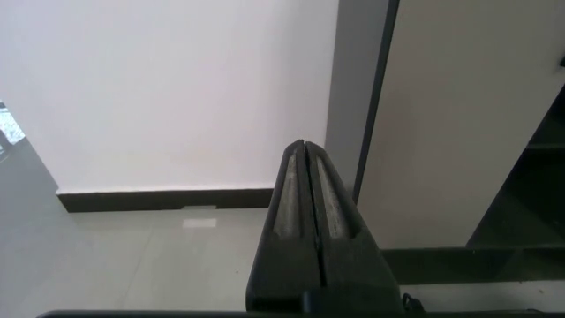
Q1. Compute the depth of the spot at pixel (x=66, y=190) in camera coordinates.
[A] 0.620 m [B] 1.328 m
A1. A

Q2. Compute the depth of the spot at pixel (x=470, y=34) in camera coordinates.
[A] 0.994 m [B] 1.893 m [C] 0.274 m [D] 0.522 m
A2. C

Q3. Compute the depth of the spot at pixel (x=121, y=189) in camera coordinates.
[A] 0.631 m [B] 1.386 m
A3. A

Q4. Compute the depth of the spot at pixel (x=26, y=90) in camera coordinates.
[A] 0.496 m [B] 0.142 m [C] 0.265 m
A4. A

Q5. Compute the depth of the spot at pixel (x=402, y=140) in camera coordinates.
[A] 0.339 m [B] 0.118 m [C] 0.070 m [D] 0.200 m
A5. A

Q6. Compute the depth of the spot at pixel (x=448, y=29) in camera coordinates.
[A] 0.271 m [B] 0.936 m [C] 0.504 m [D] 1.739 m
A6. A

